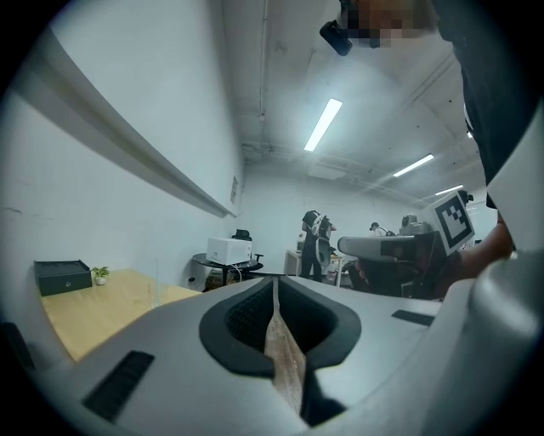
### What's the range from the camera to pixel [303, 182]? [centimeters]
358.3

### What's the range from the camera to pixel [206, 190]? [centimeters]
133.5

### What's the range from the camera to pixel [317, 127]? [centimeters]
173.2

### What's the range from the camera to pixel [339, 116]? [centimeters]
174.1

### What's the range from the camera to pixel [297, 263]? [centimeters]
233.5

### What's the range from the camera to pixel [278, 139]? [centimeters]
249.3

